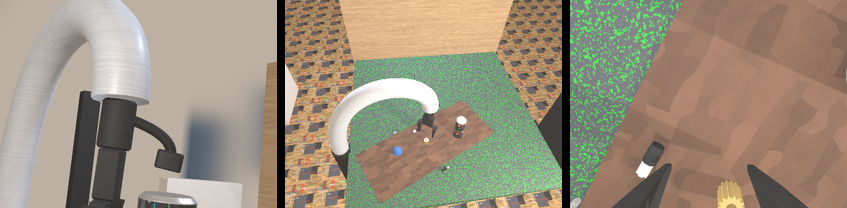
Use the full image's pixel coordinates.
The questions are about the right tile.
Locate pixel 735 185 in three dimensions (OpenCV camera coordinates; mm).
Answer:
(27, 83, 157)

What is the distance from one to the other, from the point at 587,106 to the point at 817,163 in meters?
0.240

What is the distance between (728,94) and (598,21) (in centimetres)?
14.1

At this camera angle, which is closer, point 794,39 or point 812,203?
point 794,39

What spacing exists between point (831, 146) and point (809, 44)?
0.336 ft

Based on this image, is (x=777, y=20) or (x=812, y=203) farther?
(x=812, y=203)

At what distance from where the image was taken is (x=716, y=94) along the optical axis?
149mm

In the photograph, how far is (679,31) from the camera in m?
0.142

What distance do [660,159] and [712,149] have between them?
0.054 m

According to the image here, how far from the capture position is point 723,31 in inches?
5.55

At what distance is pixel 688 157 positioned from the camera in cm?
15.8

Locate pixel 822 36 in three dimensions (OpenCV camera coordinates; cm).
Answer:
(10.3, -6.1, 14.0)

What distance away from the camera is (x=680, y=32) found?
142 mm

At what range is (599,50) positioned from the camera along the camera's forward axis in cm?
14.9

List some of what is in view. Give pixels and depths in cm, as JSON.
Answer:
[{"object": "plug", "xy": [650, 159], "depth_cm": 14.7}, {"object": "gear", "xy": [729, 195], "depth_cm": 14.0}]

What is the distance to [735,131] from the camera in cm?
15.4

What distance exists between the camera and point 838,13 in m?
0.137
